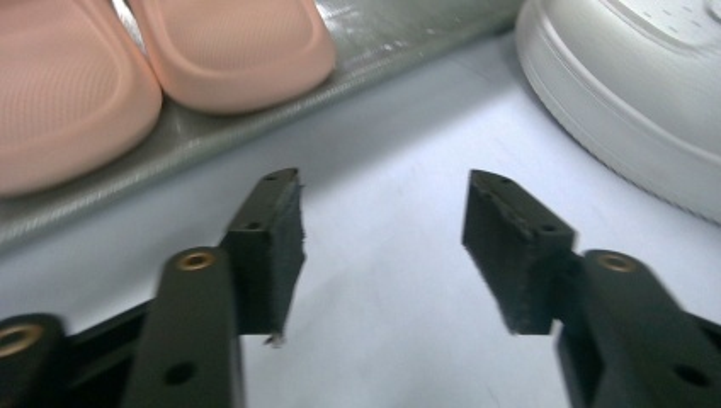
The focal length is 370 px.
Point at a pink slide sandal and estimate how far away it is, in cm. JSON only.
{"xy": [242, 55], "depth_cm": 16.4}
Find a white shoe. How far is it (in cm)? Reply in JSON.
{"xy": [619, 55], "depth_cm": 16.5}
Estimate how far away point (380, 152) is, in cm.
18.2
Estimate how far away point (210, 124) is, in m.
0.175
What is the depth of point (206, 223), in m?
0.156
